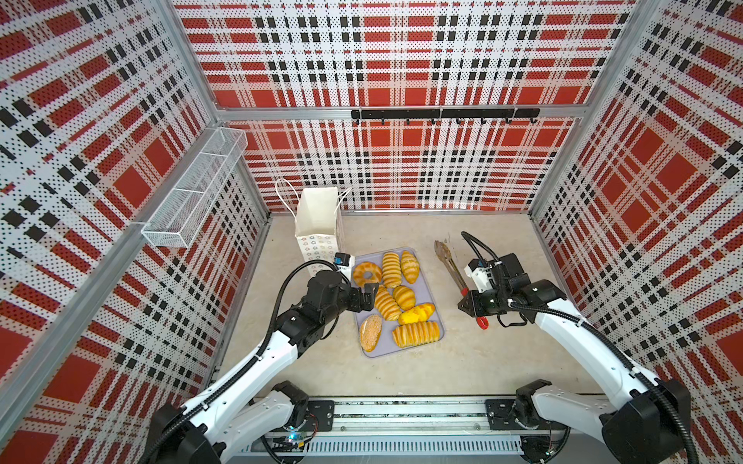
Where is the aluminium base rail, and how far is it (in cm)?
(485, 427), 73.8 cm
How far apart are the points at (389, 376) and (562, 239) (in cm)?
81.5
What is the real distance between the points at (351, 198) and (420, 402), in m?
0.824
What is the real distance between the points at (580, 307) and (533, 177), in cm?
51.8
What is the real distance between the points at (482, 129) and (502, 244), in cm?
45.8
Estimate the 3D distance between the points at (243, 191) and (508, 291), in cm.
101.2
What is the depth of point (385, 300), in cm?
92.2
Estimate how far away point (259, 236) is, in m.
1.224
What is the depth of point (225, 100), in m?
0.894
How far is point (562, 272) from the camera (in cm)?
108.3
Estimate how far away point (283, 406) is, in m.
0.612
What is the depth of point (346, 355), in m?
0.856
